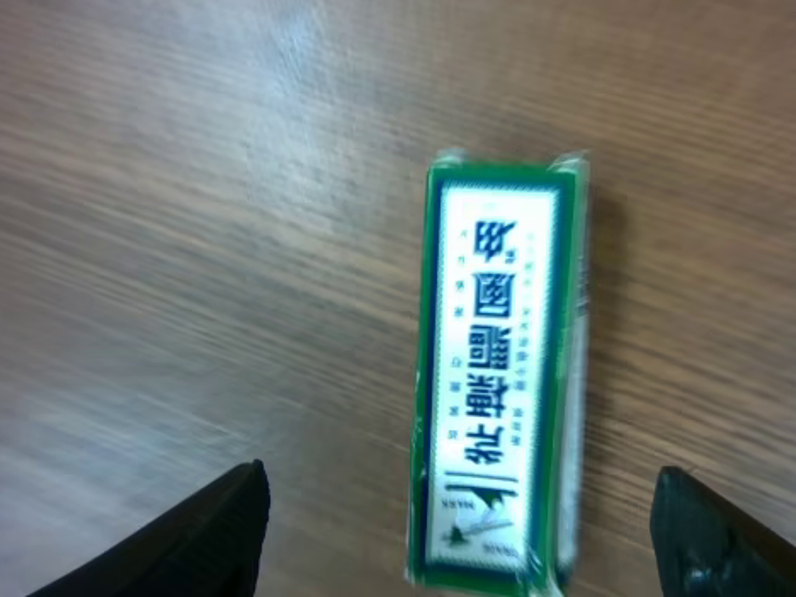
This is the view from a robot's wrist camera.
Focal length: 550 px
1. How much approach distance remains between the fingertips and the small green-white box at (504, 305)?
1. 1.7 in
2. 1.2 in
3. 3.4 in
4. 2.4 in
2. 1.2 in
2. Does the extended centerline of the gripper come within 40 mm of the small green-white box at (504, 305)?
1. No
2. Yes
2. Yes
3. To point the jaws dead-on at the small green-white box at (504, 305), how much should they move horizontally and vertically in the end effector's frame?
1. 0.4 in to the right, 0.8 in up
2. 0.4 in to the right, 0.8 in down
1. 0.4 in to the right, 0.8 in up
